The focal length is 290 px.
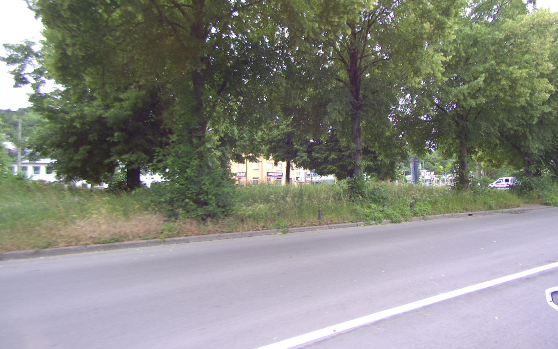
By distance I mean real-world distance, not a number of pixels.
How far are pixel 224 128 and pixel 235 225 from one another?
1803 centimetres

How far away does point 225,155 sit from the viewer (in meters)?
24.5

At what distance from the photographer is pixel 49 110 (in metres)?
12.7

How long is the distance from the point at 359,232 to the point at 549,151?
1101 inches

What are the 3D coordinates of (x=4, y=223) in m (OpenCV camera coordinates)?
(-5.53, 0.95, 5.84)

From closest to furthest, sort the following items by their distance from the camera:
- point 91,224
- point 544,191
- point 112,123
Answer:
point 91,224, point 112,123, point 544,191

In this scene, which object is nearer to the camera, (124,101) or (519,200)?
(124,101)

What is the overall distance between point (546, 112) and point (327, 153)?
16171 mm

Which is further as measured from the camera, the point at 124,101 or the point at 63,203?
the point at 124,101

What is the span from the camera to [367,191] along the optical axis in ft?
41.9

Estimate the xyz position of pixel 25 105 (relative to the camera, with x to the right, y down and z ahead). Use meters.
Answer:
(-11.79, -3.08, 13.51)

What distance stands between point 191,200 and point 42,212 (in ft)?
10.9

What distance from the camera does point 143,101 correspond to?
1419 centimetres

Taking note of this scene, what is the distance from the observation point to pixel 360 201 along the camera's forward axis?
470 inches

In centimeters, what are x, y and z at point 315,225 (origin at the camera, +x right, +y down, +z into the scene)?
(114, 155, 905)

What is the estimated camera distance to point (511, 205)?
50.0 ft

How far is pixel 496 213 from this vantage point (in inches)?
513

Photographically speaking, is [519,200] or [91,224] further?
[519,200]

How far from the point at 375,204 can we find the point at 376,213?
87cm

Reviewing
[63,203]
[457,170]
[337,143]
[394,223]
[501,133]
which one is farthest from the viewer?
[337,143]

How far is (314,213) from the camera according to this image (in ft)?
33.3

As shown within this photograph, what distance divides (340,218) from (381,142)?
32.6ft

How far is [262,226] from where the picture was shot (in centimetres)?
837
